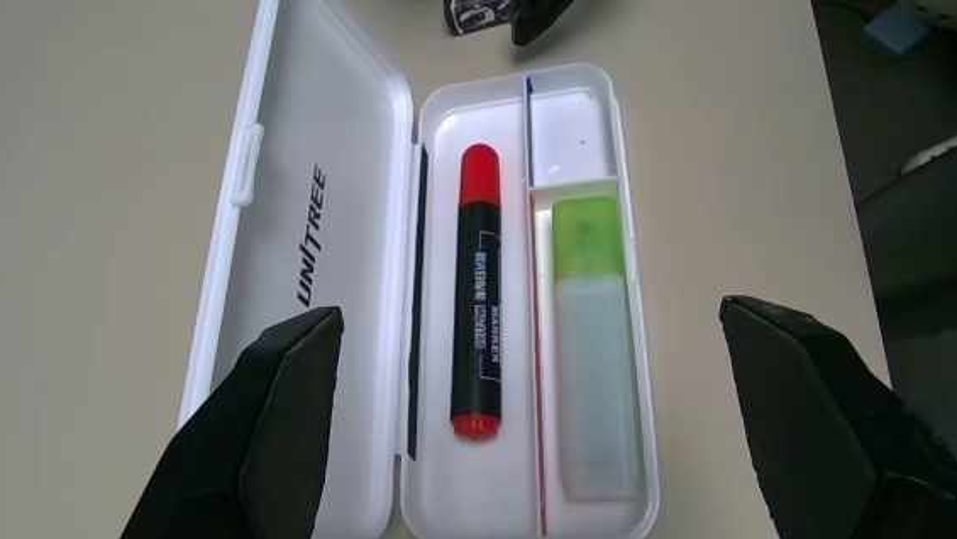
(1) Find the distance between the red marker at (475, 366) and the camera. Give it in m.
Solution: 0.244
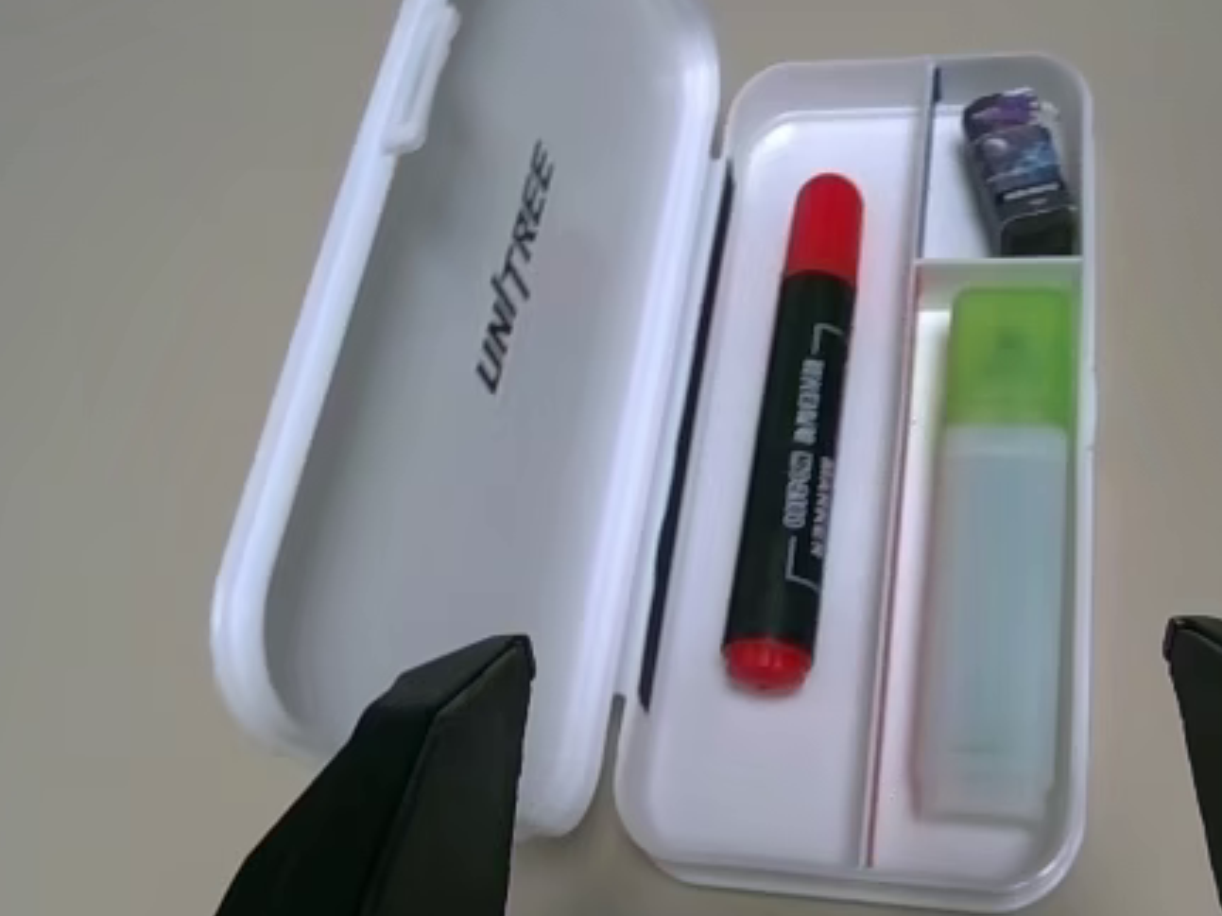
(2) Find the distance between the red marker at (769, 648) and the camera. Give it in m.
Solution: 0.219
